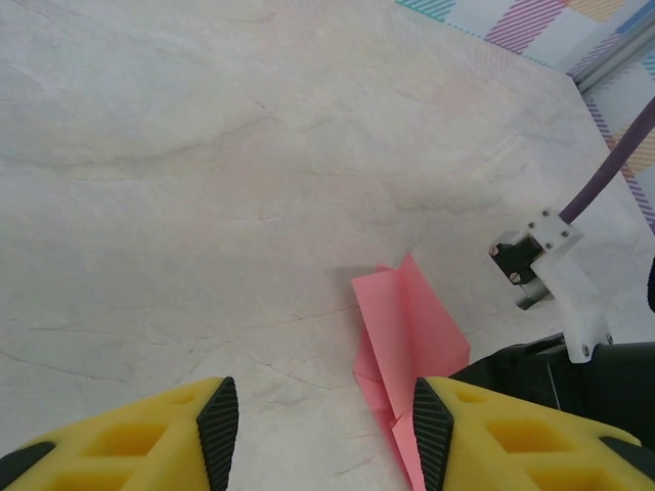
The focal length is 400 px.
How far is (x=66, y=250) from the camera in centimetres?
23.4

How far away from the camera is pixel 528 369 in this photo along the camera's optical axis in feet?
0.636

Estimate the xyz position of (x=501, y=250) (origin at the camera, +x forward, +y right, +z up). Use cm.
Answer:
(22.5, 10.1, -0.2)

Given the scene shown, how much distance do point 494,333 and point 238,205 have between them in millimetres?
246

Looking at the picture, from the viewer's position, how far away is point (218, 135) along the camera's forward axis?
31.8 cm

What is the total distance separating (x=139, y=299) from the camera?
0.786 feet

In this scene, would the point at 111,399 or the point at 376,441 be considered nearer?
the point at 111,399

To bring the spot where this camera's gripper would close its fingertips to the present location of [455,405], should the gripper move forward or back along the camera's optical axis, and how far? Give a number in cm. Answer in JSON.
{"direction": "back", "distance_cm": 1.9}

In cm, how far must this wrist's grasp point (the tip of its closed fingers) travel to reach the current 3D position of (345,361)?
19.3

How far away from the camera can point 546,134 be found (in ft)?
1.871

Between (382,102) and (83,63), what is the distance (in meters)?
0.278

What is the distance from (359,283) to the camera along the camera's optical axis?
0.305 metres

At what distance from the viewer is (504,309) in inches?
14.64

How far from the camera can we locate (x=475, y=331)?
0.344m

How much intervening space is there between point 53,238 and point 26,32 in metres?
0.166

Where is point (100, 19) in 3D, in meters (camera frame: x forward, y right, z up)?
(0.318, -0.177, 0.182)

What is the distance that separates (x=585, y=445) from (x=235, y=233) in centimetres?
25.1

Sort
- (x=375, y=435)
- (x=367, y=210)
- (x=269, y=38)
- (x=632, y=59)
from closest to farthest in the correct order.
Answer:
(x=375, y=435) < (x=367, y=210) < (x=269, y=38) < (x=632, y=59)

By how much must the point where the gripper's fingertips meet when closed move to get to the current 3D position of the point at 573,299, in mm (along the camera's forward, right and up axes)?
(107, 126, 9)

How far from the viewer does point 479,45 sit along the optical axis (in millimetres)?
606

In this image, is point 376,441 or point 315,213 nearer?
point 376,441

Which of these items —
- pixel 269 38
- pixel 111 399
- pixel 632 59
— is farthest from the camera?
pixel 632 59

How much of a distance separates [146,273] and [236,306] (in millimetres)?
59

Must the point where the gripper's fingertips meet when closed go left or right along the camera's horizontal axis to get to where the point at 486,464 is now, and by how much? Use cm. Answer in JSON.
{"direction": "right", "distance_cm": 2.3}

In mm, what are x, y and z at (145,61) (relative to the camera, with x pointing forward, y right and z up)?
(319, -141, 148)

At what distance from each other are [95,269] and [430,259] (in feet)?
0.858

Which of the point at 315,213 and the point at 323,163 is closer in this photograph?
the point at 315,213
